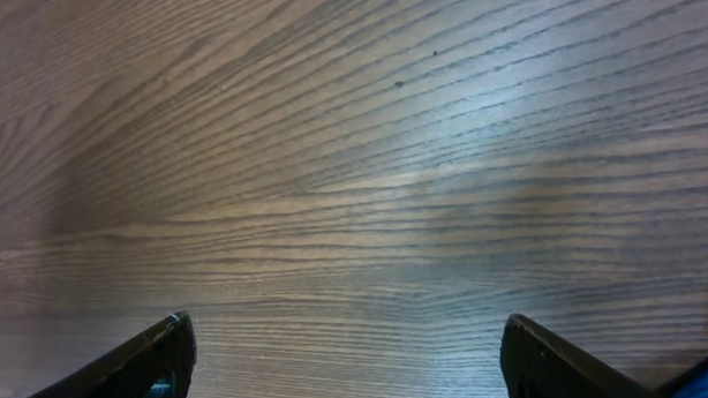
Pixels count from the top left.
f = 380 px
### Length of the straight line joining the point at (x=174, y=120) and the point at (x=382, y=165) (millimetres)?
About 167 mm, straight-line.

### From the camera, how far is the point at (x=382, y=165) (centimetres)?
It's roughly 22.4 cm from the lens.

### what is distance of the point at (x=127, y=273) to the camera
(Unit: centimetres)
32.4 cm, roughly.

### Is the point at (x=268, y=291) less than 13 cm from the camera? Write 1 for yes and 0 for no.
0

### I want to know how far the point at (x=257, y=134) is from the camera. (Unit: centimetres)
The point at (x=257, y=134) sits about 25.3 cm away.

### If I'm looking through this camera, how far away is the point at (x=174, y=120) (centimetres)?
27.8 cm from the camera.

